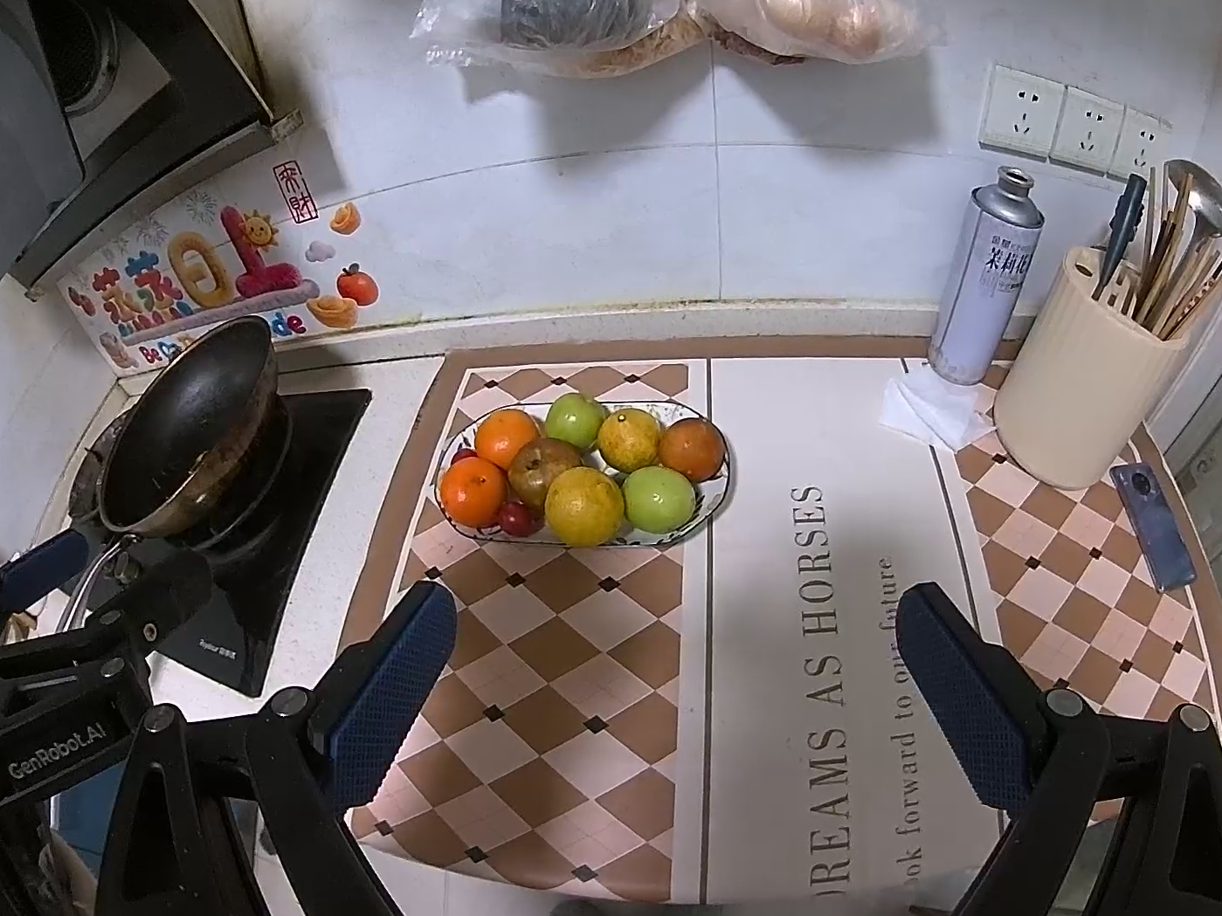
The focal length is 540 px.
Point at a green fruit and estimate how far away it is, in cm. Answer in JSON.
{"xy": [660, 499], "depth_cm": 41.9}
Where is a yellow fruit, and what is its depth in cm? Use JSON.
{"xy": [583, 499], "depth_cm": 39.2}
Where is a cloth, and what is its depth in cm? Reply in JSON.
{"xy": [928, 409], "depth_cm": 50.3}
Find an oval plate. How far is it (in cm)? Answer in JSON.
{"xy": [709, 492], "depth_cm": 46.3}
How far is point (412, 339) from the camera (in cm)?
62.4
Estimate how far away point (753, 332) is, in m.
0.611
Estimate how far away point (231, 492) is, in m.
0.410
